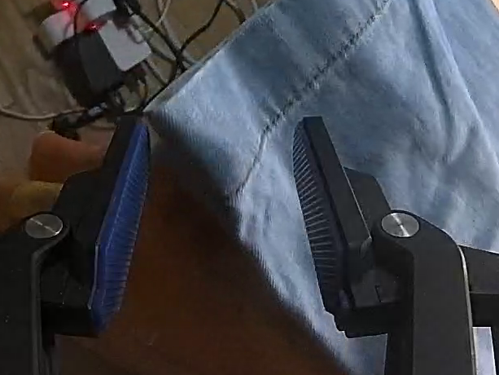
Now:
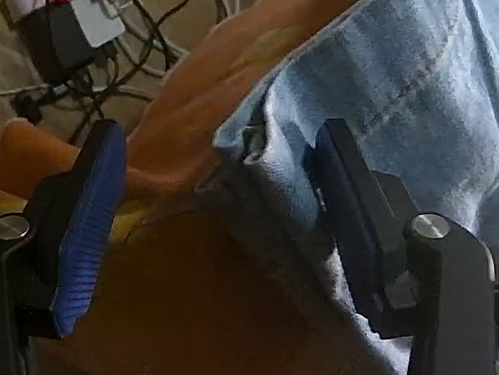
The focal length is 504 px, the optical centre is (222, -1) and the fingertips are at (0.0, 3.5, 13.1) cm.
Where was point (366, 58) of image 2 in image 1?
[292, 35]
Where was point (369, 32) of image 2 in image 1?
[291, 13]
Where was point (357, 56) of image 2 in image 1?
[284, 34]
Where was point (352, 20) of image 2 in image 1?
[276, 5]
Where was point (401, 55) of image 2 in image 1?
[324, 31]
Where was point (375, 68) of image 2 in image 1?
[301, 43]
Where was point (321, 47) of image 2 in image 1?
[251, 30]
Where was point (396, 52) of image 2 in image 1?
[319, 28]
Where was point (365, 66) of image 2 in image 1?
[292, 42]
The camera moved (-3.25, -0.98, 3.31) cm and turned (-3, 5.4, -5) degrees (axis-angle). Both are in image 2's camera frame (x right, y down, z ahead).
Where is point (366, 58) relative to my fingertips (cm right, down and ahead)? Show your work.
Same point in image 1: (292, 35)
Lens distortion: small
Corrected for the turn = (292, 35) rotated by (3, -5.4, 5) degrees = (242, 12)
Shift in x = 242 - 366 = -124 px
Pixels from centre = 242 - 222 = 20 px
Depth = (focal length · move right - pixels from centre · move ahead) / shift = (504 · (-3.25) - 20 · 3.31) / (-124) = (-1638 - 66.2) / (-124) = -1704.2 / (-124) = 13.7 cm
Right of the camera ≈ 4.1 cm
Down from the camera ≈ 1.7 cm
Offset = (right, down, depth) - fingertips = (4.1, 1.7, 13.7) - (0.0, 3.5, 13.1) = (4.1, -1.8, 0.6) cm
Between the fingers? maybe
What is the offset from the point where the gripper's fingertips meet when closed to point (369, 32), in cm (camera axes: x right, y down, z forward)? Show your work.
Same point in image 1: (291, 13)
Lens distortion: small
Corrected for the turn = (291, 13) rotated by (3, -5.4, 5) degrees = (243, -10)
Shift in x = 243 - 369 = -126 px
Pixels from centre = 243 - 222 = 21 px
Depth = (focal length · move right - pixels from centre · move ahead) / shift = (504 · (-3.25) - 21 · 3.31) / (-126) = (-1638 - 69.51) / (-126) = -1707.51 / (-126) = 13.6 cm
Right of the camera = (x - centre x) · depth / focal length = (369 - 222) · 13.6 / 504 = 4.0 cm
Down from the camera = (y - centre y) · depth / focal length = (32 - (-1)) · 13.6 / 504 = 0.9 cm
Offset = (right, down, depth) - fingertips = (4.0, 0.9, 13.6) - (0.0, 3.5, 13.1) = (4.0, -2.6, 0.5) cm
Between the fingers? no
